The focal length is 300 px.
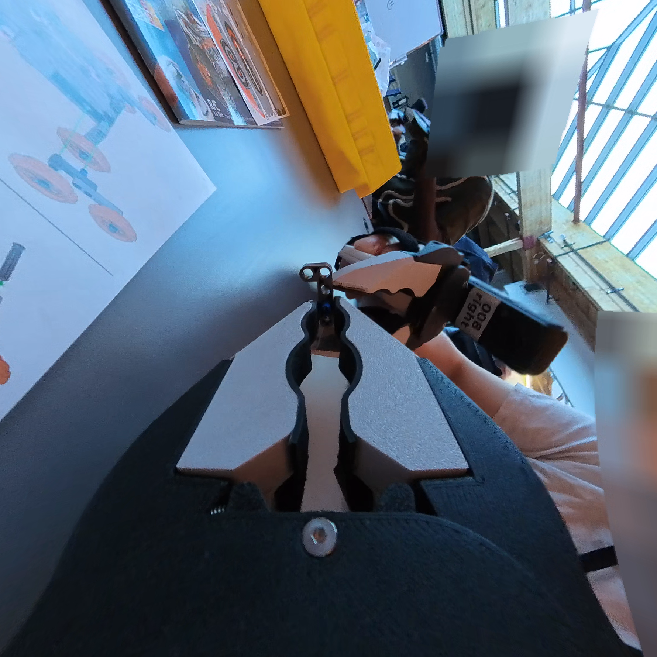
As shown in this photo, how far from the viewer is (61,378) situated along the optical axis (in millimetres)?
87

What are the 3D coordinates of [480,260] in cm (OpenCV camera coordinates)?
(63.3, -28.4, 123.5)

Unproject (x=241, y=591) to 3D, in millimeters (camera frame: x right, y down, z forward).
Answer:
(-13, 39, 44)

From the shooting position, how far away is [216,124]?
0.20 meters

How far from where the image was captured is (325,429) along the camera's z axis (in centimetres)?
22.8

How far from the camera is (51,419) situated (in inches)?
3.23

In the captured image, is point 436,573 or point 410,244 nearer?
point 436,573

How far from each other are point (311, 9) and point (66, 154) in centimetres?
41.4

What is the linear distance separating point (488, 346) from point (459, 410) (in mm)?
193

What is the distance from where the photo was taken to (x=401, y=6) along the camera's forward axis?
9.014 ft

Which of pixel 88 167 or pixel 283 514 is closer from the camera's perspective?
pixel 283 514

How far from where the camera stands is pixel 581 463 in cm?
36.3

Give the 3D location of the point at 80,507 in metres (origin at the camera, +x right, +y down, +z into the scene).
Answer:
(-0.069, 0.050, 0.083)

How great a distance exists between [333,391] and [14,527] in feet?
0.67

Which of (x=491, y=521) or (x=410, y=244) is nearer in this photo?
(x=491, y=521)

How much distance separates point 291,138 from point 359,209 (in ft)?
0.99

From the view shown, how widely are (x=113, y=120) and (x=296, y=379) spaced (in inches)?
5.30

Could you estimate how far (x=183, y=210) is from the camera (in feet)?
0.49

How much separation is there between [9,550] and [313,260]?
0.886 ft

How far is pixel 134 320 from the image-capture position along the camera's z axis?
112 millimetres

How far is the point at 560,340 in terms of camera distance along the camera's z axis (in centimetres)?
20.8

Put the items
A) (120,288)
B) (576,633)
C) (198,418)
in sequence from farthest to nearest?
(120,288), (198,418), (576,633)

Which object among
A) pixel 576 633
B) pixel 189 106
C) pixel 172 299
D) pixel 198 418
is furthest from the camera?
pixel 189 106
